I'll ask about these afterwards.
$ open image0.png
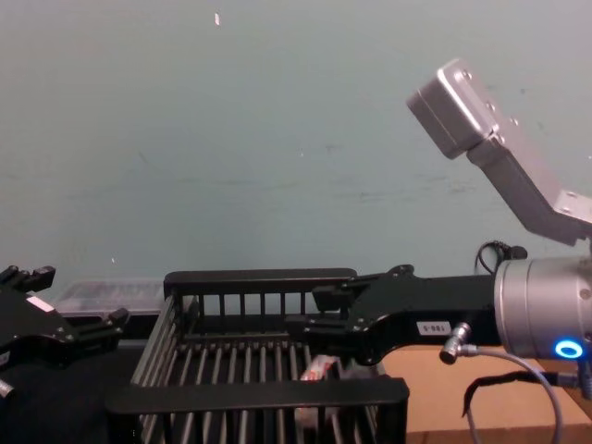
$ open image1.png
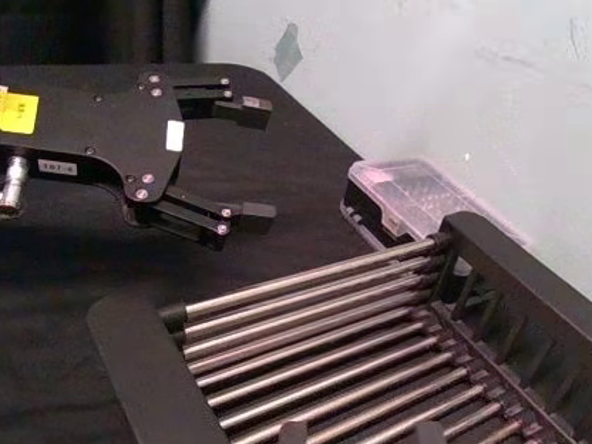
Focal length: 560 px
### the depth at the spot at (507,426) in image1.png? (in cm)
33.5 centimetres

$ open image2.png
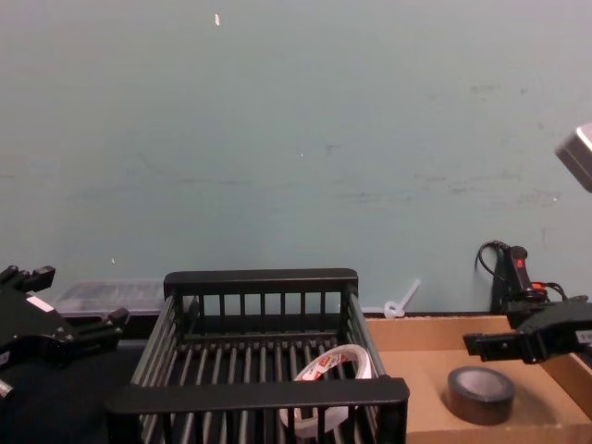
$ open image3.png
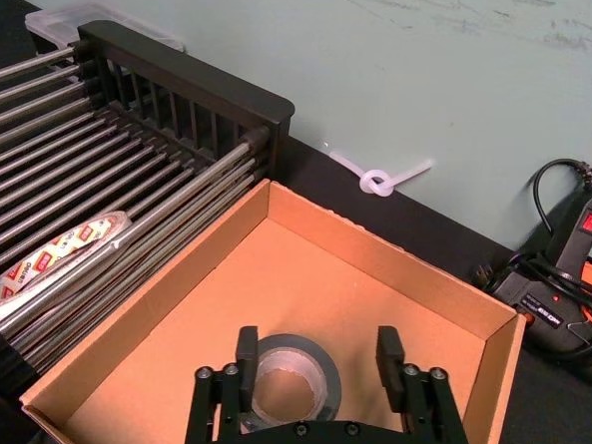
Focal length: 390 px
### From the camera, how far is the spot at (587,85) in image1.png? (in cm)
39.1 centimetres

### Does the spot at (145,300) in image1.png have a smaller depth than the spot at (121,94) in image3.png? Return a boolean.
true

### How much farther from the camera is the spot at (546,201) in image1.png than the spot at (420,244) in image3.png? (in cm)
11.3 centimetres

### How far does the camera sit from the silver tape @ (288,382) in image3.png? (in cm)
23.6 centimetres

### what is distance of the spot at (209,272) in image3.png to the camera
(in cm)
27.9 centimetres

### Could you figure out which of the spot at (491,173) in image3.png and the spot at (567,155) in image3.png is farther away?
the spot at (491,173) in image3.png

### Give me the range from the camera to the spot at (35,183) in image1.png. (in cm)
50.8 centimetres

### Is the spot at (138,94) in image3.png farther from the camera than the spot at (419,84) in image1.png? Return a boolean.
false

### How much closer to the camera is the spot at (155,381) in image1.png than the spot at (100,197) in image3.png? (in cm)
8.5 centimetres

